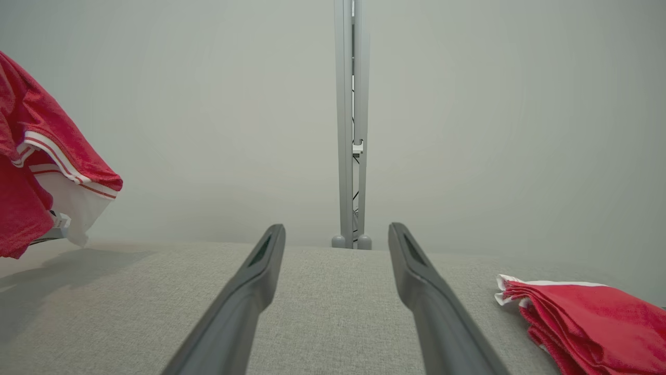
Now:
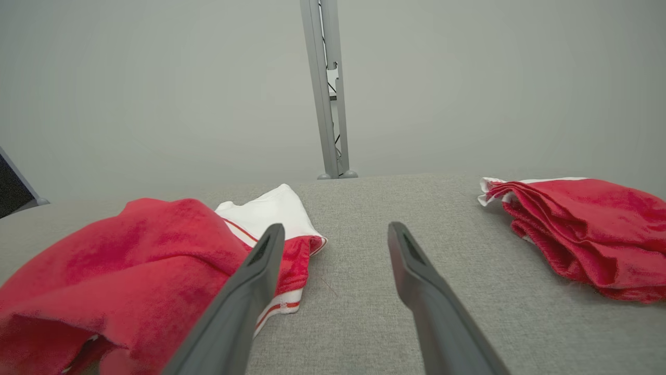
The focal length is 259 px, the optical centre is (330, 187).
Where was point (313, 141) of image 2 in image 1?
[331, 201]
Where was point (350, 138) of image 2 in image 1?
[368, 200]
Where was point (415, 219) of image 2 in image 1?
hidden
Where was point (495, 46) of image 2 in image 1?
[511, 134]
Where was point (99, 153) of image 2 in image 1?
[127, 187]
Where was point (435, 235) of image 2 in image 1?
hidden
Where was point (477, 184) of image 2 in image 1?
[494, 279]
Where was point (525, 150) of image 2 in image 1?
[540, 233]
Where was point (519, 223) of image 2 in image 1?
[535, 331]
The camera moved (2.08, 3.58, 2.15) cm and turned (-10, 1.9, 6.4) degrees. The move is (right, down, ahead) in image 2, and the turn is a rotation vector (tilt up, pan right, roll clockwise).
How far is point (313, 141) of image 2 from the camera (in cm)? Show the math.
Same point in image 1: (331, 201)
Lens distortion: small
Without the rotation = (331, 201) rotated by (10, -1.9, -6.4) degrees = (321, 156)
Disparity in y = 156 - 141 = 15 px
Pixels from centre = 156 - 187 = -31 px
Depth = (focal length * move down - pixels from centre * move ahead) / disparity = (259 * 3.58 - (-31) * 2.15) / 15 = (927.22 - (-66.65)) / 15 = 993.87 / 15 = 66.3 cm
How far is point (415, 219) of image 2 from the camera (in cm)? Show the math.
Same point in image 1: hidden, so can't triangulate
Depth by eye ≈ 27.2 cm
